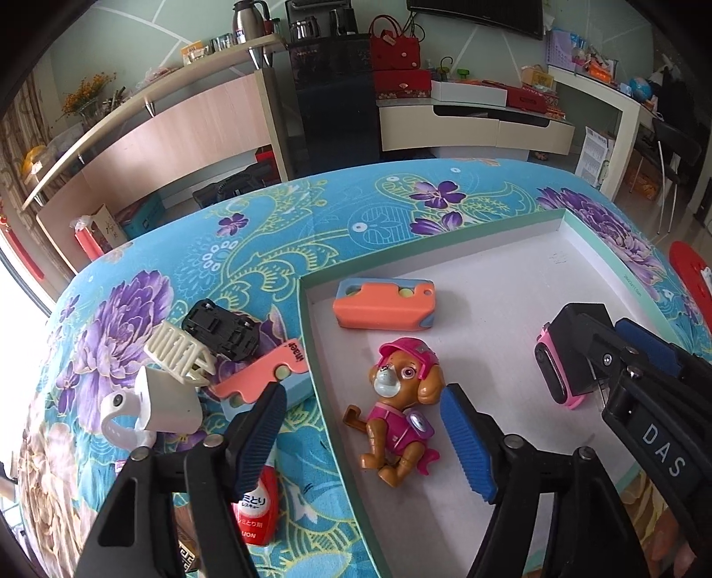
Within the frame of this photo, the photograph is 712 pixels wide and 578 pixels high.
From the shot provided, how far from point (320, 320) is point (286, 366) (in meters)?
0.047

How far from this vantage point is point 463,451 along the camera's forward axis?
84 millimetres

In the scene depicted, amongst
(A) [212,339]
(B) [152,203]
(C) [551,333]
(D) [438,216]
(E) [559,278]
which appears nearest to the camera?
(C) [551,333]

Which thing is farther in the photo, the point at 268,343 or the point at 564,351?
the point at 268,343

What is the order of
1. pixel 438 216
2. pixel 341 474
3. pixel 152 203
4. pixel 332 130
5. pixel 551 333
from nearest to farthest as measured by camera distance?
pixel 341 474 → pixel 551 333 → pixel 438 216 → pixel 332 130 → pixel 152 203

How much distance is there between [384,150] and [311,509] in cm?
133.5

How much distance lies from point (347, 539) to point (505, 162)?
480 millimetres

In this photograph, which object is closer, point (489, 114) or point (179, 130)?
point (179, 130)

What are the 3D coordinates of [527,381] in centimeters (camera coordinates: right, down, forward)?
(11.3, 4.6, 15.7)

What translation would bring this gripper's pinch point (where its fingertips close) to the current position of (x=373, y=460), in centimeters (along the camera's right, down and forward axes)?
(0.6, 3.7, -1.0)

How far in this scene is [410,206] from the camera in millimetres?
280

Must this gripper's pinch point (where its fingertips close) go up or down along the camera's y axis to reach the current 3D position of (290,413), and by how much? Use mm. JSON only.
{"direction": "down", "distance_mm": 31}

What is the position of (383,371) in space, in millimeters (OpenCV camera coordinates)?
(11, 30, 138)

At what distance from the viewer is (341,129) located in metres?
0.980

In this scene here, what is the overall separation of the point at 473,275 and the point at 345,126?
1.094 m

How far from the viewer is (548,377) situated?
0.145 metres

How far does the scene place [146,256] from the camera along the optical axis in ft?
0.971

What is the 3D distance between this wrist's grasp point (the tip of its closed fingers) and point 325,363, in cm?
5.7

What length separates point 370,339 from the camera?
19.2 centimetres

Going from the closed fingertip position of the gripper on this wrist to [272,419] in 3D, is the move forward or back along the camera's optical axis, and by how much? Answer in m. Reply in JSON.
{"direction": "back", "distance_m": 0.036}

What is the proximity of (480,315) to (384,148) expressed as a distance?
3.936 feet

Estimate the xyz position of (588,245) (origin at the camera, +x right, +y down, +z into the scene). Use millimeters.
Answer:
(241, -73, 209)

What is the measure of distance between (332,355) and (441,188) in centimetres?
24.0

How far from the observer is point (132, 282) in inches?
10.54

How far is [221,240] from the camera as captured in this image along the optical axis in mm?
278

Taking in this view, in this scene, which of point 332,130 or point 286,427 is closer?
point 286,427

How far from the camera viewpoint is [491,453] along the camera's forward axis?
67 millimetres
